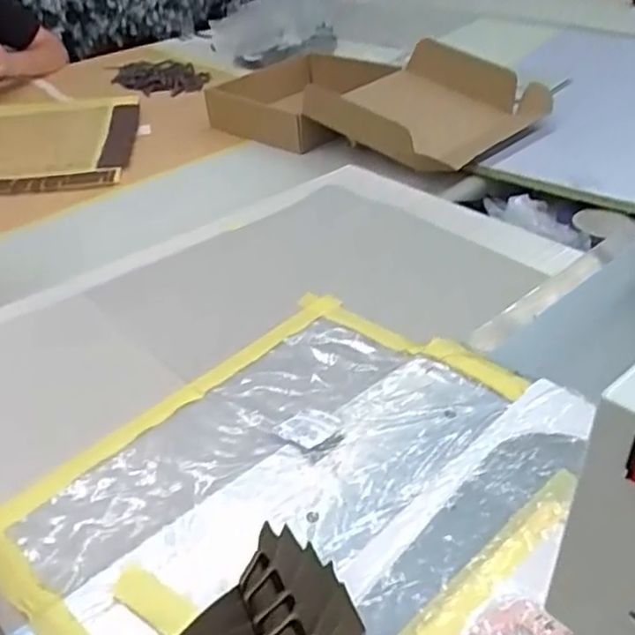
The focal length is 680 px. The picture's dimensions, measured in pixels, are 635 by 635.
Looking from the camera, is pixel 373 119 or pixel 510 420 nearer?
pixel 510 420

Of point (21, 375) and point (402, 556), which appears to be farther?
point (21, 375)

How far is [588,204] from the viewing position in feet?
3.29

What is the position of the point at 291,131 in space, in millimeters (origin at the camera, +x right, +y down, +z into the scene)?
(-50, -357, 1300)

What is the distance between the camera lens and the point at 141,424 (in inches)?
22.59

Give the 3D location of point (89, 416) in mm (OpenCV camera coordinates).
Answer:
(-265, 115, 786)

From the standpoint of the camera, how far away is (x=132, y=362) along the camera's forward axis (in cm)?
78.1

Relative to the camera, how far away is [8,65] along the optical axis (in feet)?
5.46

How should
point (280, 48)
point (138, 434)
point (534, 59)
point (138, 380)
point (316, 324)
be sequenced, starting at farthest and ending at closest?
point (280, 48) → point (534, 59) → point (138, 380) → point (316, 324) → point (138, 434)

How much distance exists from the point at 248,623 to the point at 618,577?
20.8 centimetres

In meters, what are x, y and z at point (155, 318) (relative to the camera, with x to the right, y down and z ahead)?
(-0.188, 0.002, 0.784)

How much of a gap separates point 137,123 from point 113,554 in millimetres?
1152

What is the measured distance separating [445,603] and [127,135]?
1.21 metres

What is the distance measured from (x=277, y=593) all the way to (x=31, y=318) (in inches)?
18.20

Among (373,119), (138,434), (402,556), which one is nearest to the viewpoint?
(402,556)

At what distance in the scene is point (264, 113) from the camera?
1319 mm

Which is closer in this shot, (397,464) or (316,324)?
(397,464)

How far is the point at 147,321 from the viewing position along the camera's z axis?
2.559 ft

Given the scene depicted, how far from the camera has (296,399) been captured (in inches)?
23.25

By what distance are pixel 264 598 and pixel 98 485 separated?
195 mm

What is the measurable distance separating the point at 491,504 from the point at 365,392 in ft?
0.49

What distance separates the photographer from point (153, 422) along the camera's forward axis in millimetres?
578

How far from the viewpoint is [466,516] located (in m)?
0.48
